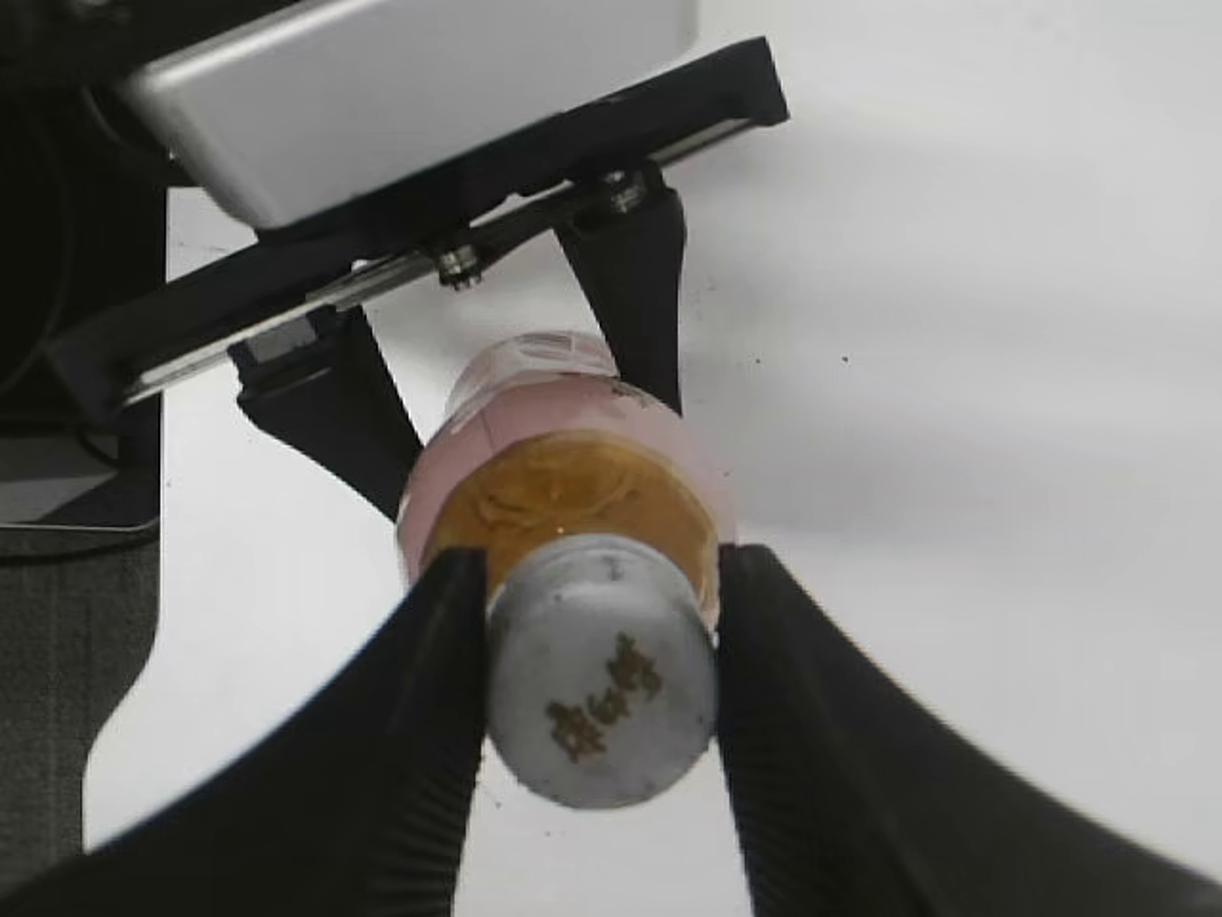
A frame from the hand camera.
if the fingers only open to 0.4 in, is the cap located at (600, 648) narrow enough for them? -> No.
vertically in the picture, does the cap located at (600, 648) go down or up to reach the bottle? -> up
